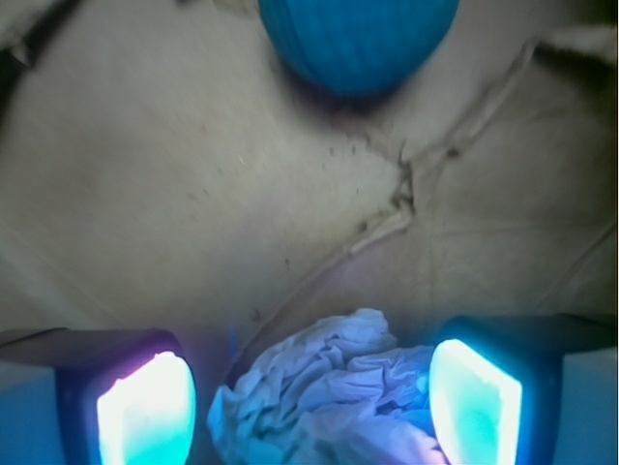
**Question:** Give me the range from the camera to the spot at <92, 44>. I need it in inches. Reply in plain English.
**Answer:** 3.2 inches or so.

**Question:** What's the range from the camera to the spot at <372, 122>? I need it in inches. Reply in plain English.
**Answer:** Close to 3.3 inches.

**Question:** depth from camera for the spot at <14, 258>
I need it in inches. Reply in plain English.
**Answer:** Depth: 3.6 inches.

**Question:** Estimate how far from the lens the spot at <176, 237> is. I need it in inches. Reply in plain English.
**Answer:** The spot at <176, 237> sits about 3.6 inches away.

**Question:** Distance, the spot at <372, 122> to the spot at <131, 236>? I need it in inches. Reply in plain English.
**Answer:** Looks like 2.9 inches.

